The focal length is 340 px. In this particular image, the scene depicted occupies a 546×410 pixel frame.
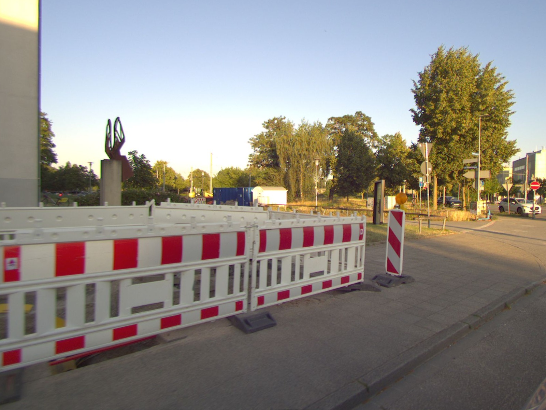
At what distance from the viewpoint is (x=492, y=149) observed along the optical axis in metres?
30.2

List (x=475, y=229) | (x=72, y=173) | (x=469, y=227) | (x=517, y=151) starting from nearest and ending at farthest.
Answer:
(x=475, y=229) → (x=469, y=227) → (x=517, y=151) → (x=72, y=173)

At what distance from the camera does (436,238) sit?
1094 centimetres

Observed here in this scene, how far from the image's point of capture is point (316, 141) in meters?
42.3

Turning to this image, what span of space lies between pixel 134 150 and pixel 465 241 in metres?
37.1

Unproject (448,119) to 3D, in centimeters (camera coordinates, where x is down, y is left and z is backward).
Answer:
(-568, -1219, -2284)

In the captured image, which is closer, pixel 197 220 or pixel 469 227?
pixel 197 220

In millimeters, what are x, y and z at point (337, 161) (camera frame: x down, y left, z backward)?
(-5386, -8261, -42671)

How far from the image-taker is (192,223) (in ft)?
19.2

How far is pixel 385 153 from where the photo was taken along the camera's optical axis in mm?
52535

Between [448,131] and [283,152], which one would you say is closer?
[448,131]

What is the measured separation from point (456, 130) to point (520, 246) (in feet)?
50.1

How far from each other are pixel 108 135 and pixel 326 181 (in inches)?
1374

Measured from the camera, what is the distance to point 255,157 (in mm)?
55983

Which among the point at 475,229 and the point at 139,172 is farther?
the point at 139,172

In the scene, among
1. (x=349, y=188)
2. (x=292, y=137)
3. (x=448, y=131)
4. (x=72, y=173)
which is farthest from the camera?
(x=72, y=173)

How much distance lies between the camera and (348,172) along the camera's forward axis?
40.8 m

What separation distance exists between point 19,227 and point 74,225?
0.65 meters

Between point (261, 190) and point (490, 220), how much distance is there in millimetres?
24247

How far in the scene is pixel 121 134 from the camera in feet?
49.7

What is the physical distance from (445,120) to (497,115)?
11.6 feet

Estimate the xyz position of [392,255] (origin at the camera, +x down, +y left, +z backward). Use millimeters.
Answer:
(1123, -2768, -7681)

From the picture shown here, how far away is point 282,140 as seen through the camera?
147 feet
